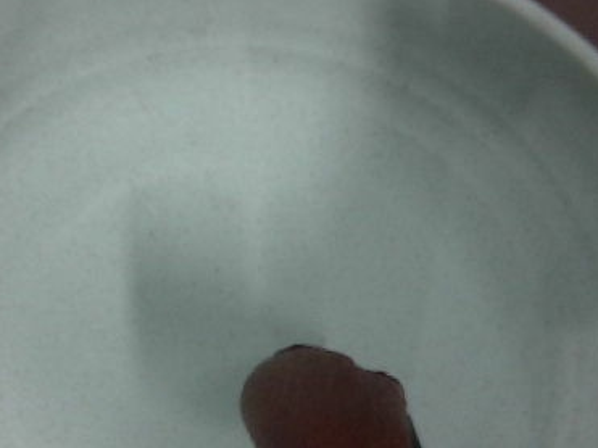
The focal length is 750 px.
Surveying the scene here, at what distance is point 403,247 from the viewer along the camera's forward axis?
16.0cm

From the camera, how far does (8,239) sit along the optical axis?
0.157m

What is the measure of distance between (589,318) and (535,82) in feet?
0.181

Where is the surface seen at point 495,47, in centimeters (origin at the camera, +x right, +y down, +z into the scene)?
(3.5, -3.2, 13.3)

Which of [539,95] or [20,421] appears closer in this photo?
[539,95]

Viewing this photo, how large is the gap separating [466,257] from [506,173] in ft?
0.067

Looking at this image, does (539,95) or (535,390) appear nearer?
(539,95)

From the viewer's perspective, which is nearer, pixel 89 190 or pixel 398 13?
pixel 398 13

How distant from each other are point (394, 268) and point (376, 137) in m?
0.029

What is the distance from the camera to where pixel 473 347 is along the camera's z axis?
0.167 metres

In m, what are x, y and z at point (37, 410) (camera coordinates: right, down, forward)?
(-0.059, 0.042, 0.168)

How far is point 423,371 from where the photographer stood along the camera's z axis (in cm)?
16.8

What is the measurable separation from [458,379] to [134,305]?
7.4 cm

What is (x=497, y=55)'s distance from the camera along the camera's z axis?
0.135m

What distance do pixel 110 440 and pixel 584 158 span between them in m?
0.118

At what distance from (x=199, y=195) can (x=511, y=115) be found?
0.213 ft

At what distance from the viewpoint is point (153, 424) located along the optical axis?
0.558ft

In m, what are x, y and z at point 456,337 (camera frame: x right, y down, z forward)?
(0.035, 0.025, 0.166)

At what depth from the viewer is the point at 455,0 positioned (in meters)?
0.128

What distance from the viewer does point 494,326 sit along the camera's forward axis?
16.6 cm

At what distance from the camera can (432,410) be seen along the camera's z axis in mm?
171
